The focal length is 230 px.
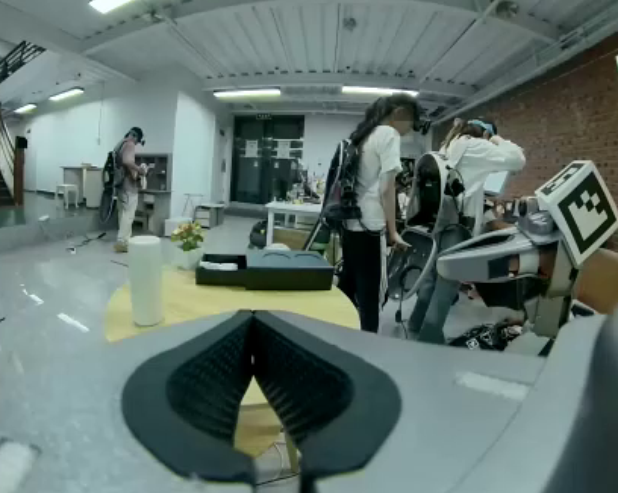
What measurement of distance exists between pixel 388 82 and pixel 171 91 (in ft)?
11.840

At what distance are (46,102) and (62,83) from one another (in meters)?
1.085

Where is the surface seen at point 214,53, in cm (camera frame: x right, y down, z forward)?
(-124.8, -282.2, 240.0)

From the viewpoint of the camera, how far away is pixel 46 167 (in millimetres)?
2637

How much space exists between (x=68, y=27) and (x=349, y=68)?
418.6 centimetres

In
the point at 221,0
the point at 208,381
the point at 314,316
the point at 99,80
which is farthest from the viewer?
the point at 99,80

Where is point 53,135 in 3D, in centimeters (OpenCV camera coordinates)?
(-524.7, -215.5, 249.8)

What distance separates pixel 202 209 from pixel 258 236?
1.604m

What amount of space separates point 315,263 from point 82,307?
174.2cm

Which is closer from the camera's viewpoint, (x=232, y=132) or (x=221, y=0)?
(x=221, y=0)

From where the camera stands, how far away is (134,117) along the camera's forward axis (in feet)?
8.721

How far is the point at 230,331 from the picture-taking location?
0.090 m

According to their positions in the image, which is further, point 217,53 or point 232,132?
point 232,132

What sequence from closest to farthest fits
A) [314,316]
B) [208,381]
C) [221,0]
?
[208,381]
[314,316]
[221,0]

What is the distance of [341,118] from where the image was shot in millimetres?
4362

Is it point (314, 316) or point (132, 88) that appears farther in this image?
point (132, 88)

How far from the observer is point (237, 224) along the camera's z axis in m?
4.274

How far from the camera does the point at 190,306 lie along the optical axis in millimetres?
469

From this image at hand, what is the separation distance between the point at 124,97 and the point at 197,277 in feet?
14.192

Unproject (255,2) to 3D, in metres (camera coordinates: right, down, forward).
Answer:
(-0.337, -2.184, 1.316)

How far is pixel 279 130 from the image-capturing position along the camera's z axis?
435.0 cm

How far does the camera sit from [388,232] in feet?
3.942

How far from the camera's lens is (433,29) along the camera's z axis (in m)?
1.930
